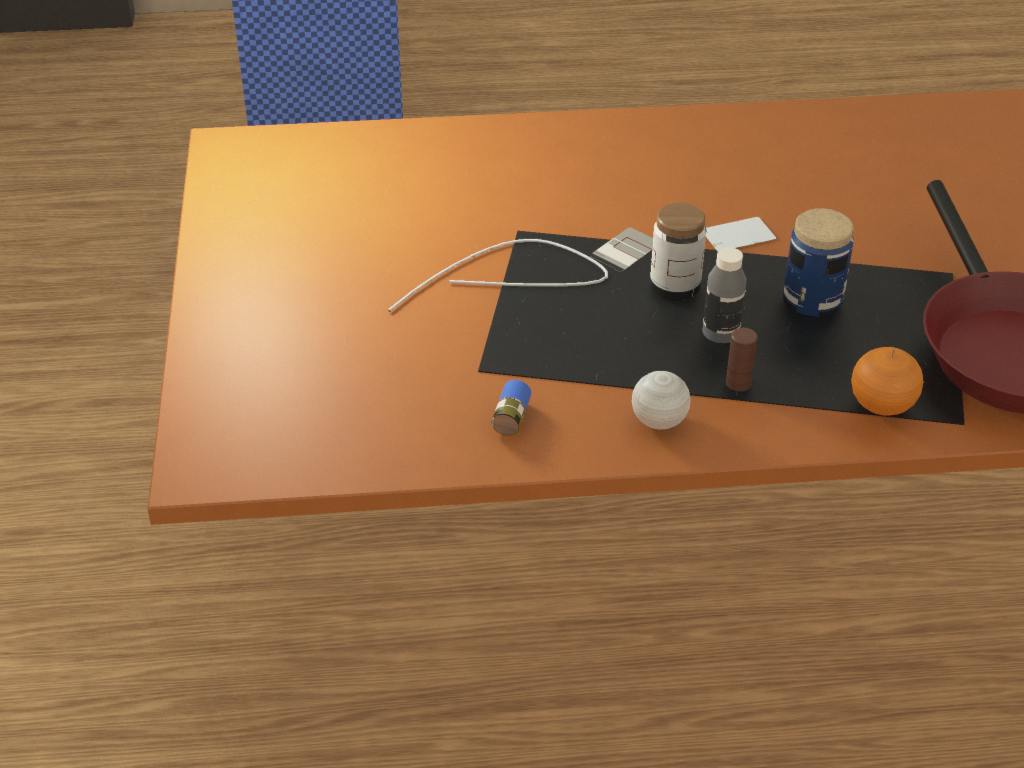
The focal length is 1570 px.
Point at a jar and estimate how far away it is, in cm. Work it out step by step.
Position in the image: (678, 251)
Opposite edges: (674, 300), (682, 203)
Size in the image = √((682 − 674)² + (300 − 203)²) = 97 px
Actual size ≈ 12.3 cm
Distance from the camera = focal length × actual size / size in the image = 1570 × 12.3 / 97 = 199.1 cm
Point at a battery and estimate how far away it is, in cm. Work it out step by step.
Position in the image: (511, 407)
Opposite edges: (502, 433), (521, 381)
Size in the image = √((521 − 502)² + (433 − 381)²) = 55 px
Actual size ≈ 6.6 cm
Distance from the camera = focal length × actual size / size in the image = 1570 × 6.6 / 55 = 188.4 cm
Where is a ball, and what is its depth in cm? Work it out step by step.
Position in the image: (661, 400)
Opposite edges: (640, 379), (681, 420)
Size in the image = √((681 − 640)² + (420 − 379)²) = 58 px
Actual size ≈ 6.5 cm
Distance from the camera = focal length × actual size / size in the image = 1570 × 6.5 / 58 = 175.9 cm
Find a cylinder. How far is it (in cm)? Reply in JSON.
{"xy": [741, 359], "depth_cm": 180.9}
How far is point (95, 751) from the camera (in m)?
2.50
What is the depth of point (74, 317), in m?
3.34
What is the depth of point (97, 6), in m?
4.25
